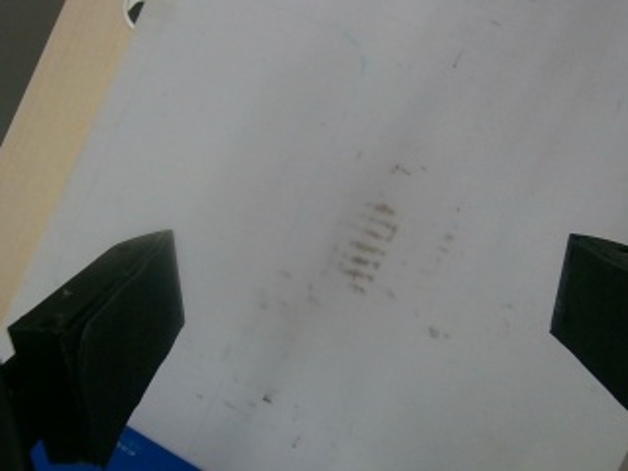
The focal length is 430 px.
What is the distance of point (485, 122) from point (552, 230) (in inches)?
3.80

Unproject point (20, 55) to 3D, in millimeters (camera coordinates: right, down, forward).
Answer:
(-804, -493, 1179)

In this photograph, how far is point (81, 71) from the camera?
1.325 feet

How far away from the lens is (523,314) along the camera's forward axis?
0.318 m

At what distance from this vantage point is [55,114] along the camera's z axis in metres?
0.407

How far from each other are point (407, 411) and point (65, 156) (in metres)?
0.377

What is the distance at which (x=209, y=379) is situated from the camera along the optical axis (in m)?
0.356

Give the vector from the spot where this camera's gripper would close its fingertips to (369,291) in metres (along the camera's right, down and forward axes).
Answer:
(0.032, 0.037, 0.223)

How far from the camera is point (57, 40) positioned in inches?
16.23

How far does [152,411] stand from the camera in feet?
1.191

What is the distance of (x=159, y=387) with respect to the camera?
0.362 meters

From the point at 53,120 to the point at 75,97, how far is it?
0.101 ft

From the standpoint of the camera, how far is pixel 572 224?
31.4 centimetres

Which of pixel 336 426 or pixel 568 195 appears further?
pixel 336 426

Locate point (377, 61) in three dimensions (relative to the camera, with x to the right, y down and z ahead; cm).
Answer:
(5.1, -13.9, 34.0)

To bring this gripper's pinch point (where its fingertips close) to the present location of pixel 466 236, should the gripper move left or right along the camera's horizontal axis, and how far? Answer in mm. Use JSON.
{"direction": "right", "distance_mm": 105}

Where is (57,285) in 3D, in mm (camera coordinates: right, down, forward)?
(-225, 44, 378)

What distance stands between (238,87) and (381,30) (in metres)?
0.126

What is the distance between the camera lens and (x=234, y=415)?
13.83 inches

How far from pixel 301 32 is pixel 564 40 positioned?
0.672ft

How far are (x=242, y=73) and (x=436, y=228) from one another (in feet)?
0.672

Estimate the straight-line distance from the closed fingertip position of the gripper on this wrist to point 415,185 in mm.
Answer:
235

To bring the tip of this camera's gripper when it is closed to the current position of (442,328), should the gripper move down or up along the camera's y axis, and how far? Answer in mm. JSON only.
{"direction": "down", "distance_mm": 65}
